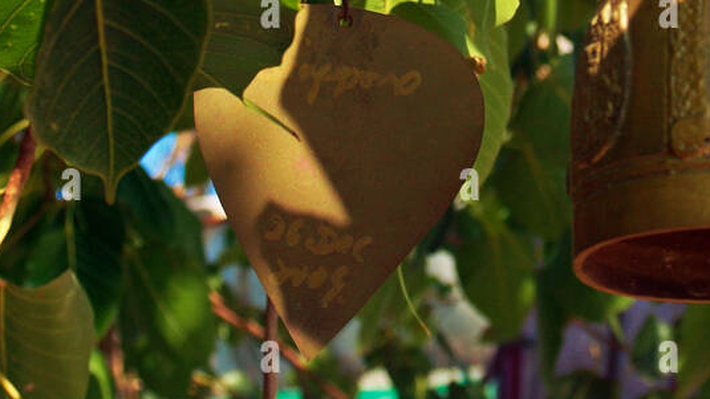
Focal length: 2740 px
Looking at this photo, what's the depth of the leaf-shaped metal tag at (x=341, y=159) in millimetres? Roughly is fine. Reply in plain English. I'd estimate 944mm.
distance camera the spot at pixel (x=295, y=192)
(in millimetres) Roughly is fine. Reply in plain English. Close to 940mm.
Measure how far the leaf-shaped metal tag at (x=341, y=159) and the spot at pixel (x=370, y=94) are from each other. (in millimetres) Roughly is fine. Reply in plain English. Close to 26mm.
Depth to the spot at pixel (x=370, y=94), please. (in millimetres) Roughly is fine. Reply in plain English. It's about 954mm away.
How far back from the lens is the spot at pixel (x=231, y=114) in millimetres? Roughly is fine. Reply in plain English. Looks like 955mm.
how far away is the spot at pixel (x=378, y=119) from the spot at pixel (x=295, y=192)
(in millimetres) Roughly is fine. Reply in plain English. Roughly 39mm.
Where along the depth axis is the spot at pixel (x=378, y=119), counting from the camera in millimetres? Roughly is fine. Reply in plain English. About 950mm.
